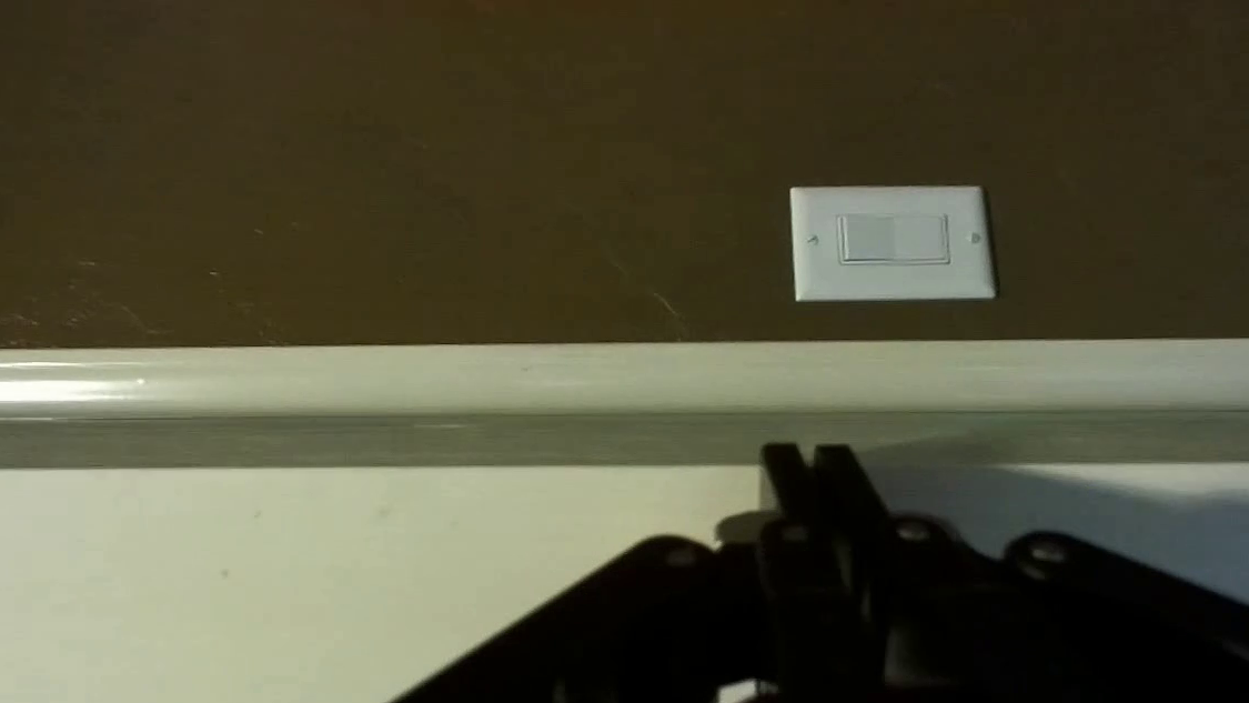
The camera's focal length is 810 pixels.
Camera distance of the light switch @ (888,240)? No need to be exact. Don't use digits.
Twenty inches
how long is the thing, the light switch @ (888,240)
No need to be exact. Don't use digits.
Five inches
